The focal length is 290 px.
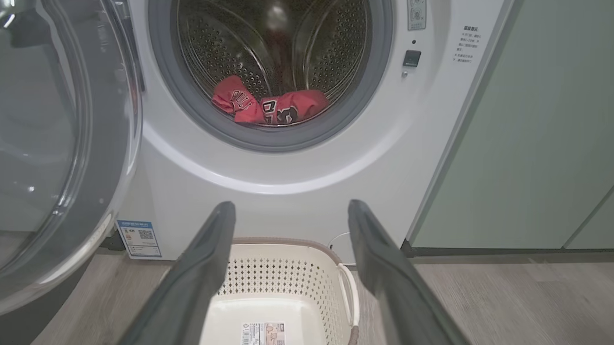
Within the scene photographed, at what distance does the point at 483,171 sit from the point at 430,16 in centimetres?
32.1

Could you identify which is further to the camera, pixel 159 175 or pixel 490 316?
pixel 490 316

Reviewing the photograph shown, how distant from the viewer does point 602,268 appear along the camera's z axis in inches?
32.02

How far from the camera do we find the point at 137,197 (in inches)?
21.30

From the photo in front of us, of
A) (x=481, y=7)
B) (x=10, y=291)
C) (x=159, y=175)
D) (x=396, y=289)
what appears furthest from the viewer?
(x=159, y=175)

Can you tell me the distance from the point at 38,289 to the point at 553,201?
0.883m

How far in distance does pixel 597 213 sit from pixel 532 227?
0.547ft

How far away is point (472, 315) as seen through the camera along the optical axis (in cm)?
64.2

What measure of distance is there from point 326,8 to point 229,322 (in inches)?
23.73

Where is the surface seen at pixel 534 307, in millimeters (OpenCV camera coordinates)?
(570, 337, 678)

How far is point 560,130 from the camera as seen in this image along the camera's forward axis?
53.5 cm

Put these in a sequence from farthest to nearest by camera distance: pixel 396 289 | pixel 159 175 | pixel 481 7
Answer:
pixel 159 175 > pixel 481 7 > pixel 396 289

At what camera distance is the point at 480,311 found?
25.78 inches

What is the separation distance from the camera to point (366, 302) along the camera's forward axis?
64.3 cm

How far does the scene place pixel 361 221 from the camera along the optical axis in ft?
0.305

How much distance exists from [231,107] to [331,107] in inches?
7.68

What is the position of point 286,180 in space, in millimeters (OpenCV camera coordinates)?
(-40, 15, 557)

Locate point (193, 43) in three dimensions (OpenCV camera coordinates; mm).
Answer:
(-177, -201, 452)

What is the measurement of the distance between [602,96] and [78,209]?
815 millimetres

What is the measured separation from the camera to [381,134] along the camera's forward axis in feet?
1.689

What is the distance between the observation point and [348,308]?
46.3cm

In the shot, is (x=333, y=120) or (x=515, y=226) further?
(x=515, y=226)

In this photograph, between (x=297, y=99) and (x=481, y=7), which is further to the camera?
(x=297, y=99)
